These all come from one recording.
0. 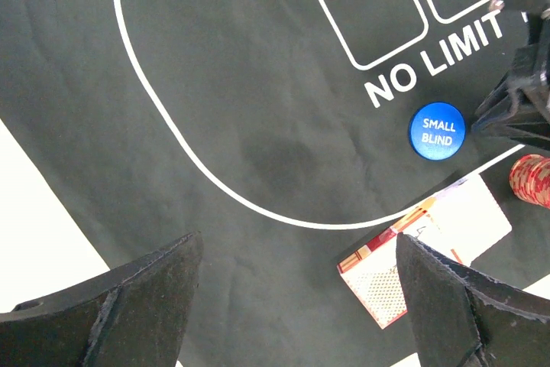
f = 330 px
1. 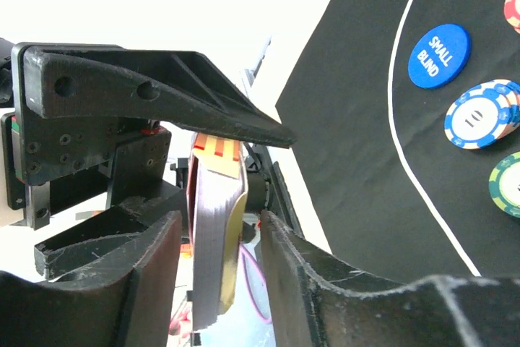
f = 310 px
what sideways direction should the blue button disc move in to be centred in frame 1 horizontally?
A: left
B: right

A

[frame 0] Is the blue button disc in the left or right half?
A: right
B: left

A

